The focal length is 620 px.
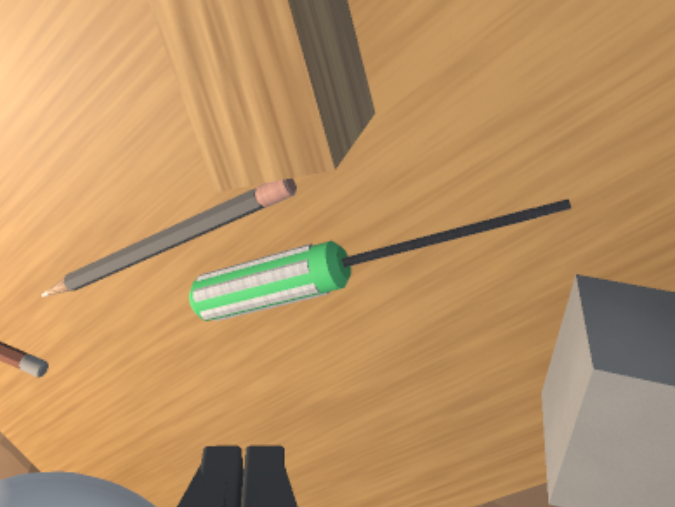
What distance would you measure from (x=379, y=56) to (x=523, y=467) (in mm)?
172

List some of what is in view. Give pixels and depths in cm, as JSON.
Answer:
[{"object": "block", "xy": [252, 26], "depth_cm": 14.7}, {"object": "pencil", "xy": [177, 235], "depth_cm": 23.9}, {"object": "screwdriver", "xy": [314, 269], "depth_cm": 22.0}]

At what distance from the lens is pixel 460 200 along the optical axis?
0.701 feet

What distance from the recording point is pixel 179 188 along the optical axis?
23.8 centimetres

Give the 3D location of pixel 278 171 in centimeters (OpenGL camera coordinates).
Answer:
(-1.6, 2.2, -16.3)

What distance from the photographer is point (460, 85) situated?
0.196 metres

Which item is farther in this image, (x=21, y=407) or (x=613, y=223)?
(x=21, y=407)

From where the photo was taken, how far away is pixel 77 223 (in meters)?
0.259

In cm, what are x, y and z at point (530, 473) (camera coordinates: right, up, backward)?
(7.7, -8.8, -26.0)

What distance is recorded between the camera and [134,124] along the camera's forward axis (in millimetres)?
230

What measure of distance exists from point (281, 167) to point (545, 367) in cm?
13.3

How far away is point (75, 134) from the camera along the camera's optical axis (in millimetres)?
239

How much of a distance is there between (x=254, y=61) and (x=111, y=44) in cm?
9.4

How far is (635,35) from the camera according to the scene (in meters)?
0.179

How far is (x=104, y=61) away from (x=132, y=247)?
0.074 meters

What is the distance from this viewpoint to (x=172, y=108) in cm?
22.3

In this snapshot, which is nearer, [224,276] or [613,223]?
[613,223]
